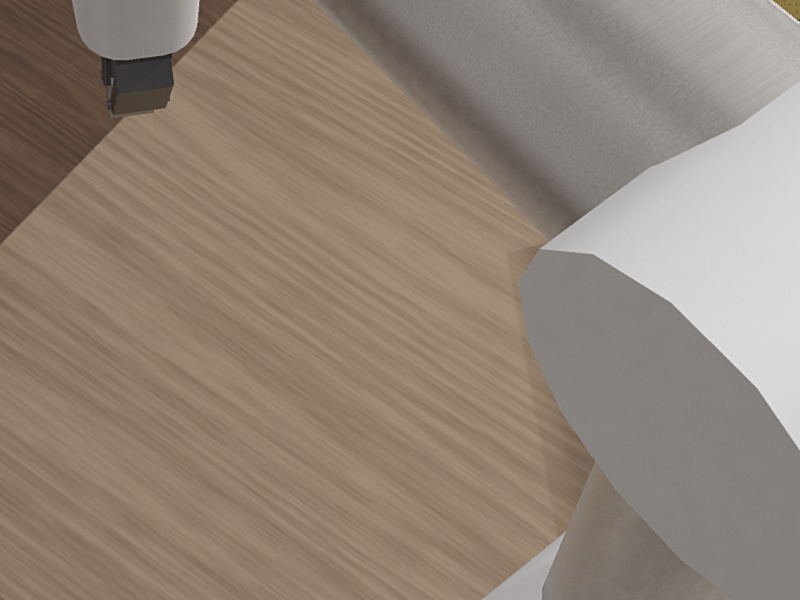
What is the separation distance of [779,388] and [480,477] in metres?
0.61

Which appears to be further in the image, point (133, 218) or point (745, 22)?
point (133, 218)

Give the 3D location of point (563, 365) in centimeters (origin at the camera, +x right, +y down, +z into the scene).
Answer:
(3.6, 1.5, 35.9)

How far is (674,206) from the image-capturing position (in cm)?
31.3

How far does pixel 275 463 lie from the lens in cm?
89.5

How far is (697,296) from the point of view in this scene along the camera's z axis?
0.29m

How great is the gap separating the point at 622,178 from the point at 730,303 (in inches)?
2.30

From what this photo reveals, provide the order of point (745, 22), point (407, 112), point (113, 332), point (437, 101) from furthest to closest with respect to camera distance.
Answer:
point (407, 112) > point (113, 332) > point (437, 101) > point (745, 22)

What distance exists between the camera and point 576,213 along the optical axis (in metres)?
0.36

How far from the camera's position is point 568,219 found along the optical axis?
1.187 feet

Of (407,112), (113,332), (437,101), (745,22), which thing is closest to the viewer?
(745,22)

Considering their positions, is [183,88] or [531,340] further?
[183,88]

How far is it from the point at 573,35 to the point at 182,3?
0.31 m

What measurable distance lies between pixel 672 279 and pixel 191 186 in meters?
0.71

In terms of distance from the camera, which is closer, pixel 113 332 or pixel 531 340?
pixel 531 340

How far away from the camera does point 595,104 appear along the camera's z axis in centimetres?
34.8

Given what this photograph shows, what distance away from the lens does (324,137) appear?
994 millimetres

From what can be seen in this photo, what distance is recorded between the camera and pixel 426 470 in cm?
89.2

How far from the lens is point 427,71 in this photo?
0.39 meters

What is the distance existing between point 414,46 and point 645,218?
0.324 feet

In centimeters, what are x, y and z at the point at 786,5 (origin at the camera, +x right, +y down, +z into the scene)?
(24.3, -18.5, 101.2)

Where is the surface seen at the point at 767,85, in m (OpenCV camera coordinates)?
(0.077, -0.045, 0.336)
